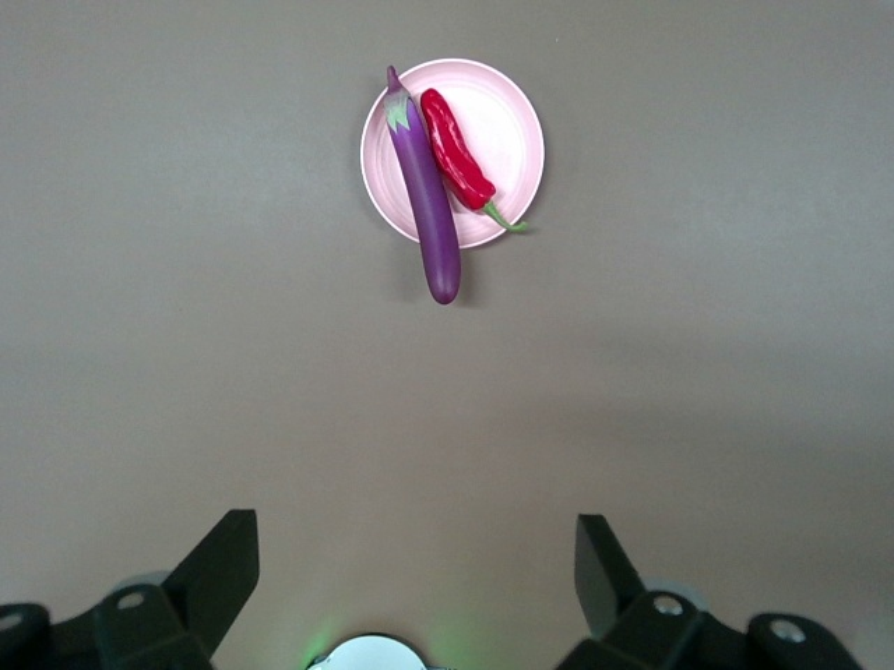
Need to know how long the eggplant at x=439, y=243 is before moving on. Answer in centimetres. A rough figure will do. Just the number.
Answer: 25
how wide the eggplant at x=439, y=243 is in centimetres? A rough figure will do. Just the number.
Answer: 4
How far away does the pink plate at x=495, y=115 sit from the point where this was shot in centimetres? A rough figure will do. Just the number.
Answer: 59
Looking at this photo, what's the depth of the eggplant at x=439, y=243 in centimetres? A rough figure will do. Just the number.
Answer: 56
